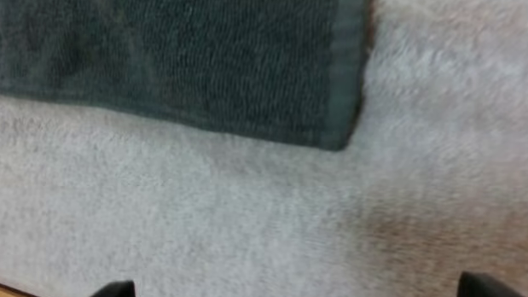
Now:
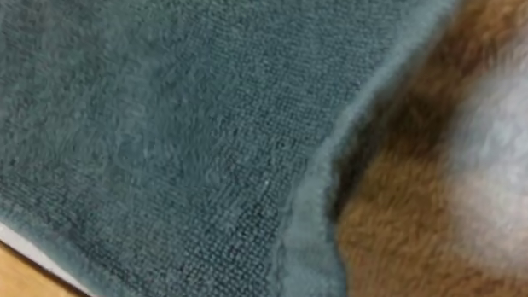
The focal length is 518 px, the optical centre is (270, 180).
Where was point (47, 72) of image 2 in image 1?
out of view
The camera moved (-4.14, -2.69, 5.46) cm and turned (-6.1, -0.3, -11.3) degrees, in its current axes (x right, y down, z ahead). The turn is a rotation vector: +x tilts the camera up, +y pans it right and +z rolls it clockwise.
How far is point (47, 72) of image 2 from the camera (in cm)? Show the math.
In image 1: out of view, so can't triangulate
Depth by eye: about 18.2 cm
